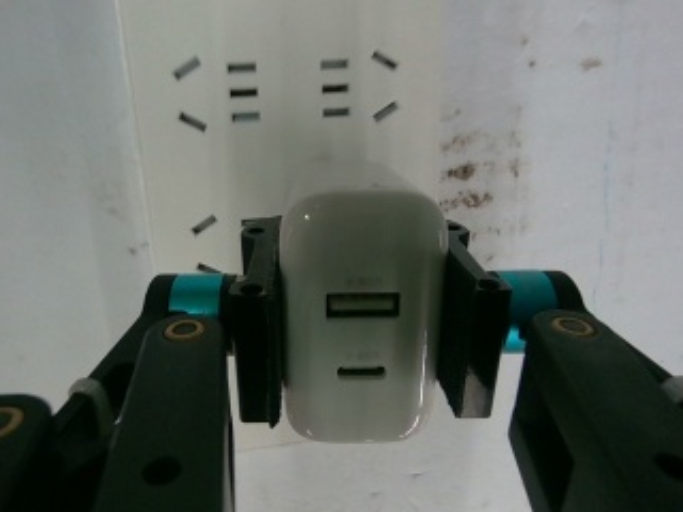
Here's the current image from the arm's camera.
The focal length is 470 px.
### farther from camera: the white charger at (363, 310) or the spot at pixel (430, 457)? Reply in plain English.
The spot at pixel (430, 457), by depth.

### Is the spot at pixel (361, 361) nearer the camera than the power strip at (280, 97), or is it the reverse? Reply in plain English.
The spot at pixel (361, 361), it seems.

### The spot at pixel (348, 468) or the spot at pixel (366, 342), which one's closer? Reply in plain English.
the spot at pixel (366, 342)

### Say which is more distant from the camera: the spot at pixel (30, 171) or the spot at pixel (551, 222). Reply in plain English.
Looks like the spot at pixel (551, 222).

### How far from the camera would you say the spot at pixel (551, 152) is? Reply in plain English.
About 17.9 centimetres from the camera.

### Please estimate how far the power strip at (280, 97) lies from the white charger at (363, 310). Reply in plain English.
Around 6.9 centimetres.

